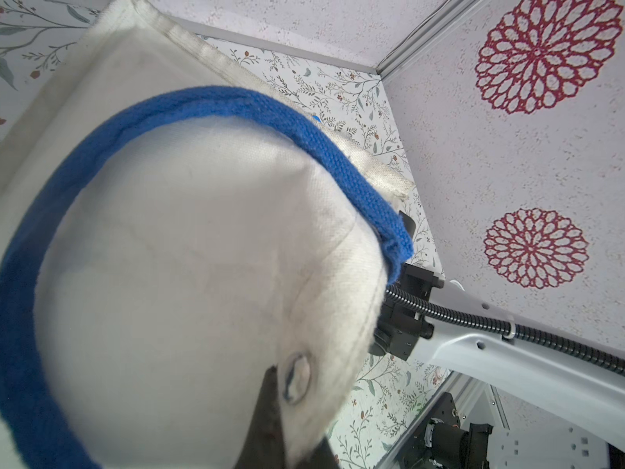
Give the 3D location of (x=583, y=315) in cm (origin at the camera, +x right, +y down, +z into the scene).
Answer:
(54.9, 15.5, 58.8)

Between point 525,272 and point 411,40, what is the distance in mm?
585

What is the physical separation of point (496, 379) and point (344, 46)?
2.159ft

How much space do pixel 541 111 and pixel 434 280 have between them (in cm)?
54.9

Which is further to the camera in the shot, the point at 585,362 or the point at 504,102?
the point at 504,102

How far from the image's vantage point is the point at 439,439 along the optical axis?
19.80 inches

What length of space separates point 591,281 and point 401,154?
1.443 ft

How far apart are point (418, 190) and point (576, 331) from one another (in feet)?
1.42

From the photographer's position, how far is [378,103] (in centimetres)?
65.4

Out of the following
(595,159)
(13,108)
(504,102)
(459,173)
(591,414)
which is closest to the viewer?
(591,414)

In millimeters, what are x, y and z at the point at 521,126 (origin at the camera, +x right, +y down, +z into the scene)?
(438, -214, 592)

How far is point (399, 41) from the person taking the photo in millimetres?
671

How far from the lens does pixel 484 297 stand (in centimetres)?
71.6

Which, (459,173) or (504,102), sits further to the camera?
(459,173)

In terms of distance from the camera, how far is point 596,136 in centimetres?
52.0

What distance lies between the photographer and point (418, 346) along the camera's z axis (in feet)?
0.74

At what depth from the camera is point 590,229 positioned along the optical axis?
1.810 feet

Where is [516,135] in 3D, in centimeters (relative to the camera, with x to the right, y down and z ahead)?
(43.5, -20.0, 60.0)

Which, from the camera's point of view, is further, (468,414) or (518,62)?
(468,414)

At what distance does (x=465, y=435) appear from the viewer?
496 millimetres

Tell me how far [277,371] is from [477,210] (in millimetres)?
739

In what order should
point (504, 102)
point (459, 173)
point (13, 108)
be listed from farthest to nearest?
point (459, 173) > point (504, 102) > point (13, 108)

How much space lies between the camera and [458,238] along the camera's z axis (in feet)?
2.41
